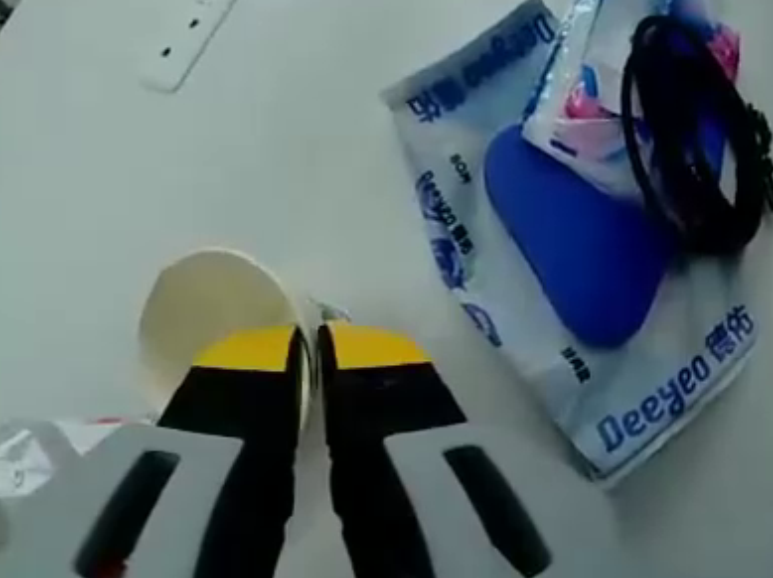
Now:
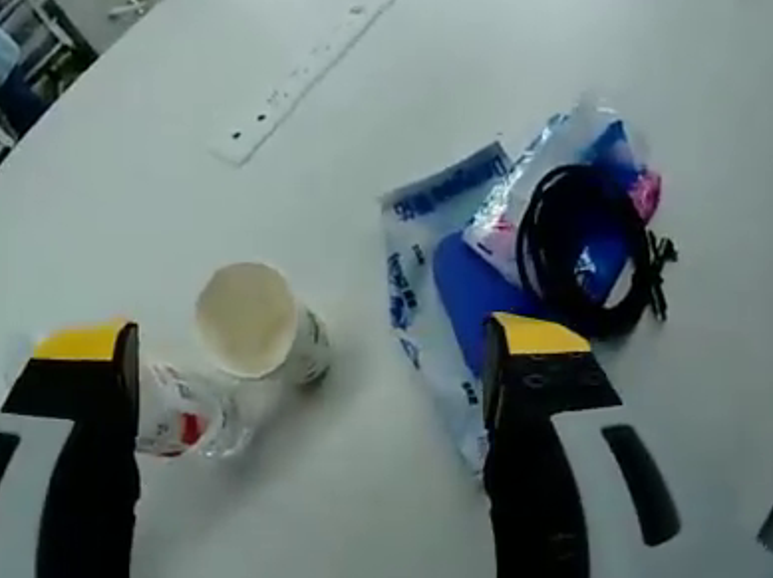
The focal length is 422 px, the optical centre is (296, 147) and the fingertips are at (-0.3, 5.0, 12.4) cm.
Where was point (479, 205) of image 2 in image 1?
[540, 84]
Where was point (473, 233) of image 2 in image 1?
[539, 126]
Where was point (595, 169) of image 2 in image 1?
[678, 23]
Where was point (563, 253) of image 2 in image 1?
[674, 140]
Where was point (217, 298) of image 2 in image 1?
[166, 307]
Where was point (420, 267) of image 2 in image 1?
[466, 187]
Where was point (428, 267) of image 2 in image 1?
[478, 185]
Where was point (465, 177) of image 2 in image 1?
[509, 46]
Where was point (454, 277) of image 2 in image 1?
[521, 195]
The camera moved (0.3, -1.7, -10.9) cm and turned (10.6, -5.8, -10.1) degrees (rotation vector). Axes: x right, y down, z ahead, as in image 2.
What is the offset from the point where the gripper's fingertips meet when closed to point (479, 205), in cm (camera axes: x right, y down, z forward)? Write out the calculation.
Same point in image 1: (540, 84)
Lens distortion: significant, but it mostly cancels in the depth
Corrected for the turn = (540, 84) rotated by (-10.6, 5.8, 10.1) degrees = (601, 211)
Parallax in x = 601 - 479 = 122 px
Pixels from centre = 601 - 296 = 305 px
Depth = (focal length * move right - pixels from centre * move ahead) / parallax = (422 * 0.3 - 305 * (-10.9)) / 122 = (126.6 - (-3324.5)) / 122 = 3451.1 / 122 = 28.3 cm
Right of the camera ≈ 13.3 cm
Down from the camera ≈ 4.2 cm
Offset = (right, down, depth) - fingertips = (13.3, 4.2, 28.3) - (-0.3, 5.0, 12.4) = (13.6, -0.8, 15.9) cm
If I closed now, would that point be between the fingertips? no
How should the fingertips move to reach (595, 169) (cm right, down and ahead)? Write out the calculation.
Same point in image 1: (678, 23)
Lens distortion: too large to triangulate
Depth ≈ 22.6 cm
Right of the camera ≈ 19.6 cm
Down from the camera ≈ 1.5 cm
Offset = (right, down, depth) - fingertips = (19.6, 1.5, 22.6) - (-0.3, 5.0, 12.4) = (19.9, -3.5, 10.2) cm
If I closed now, would that point be between the fingertips? no
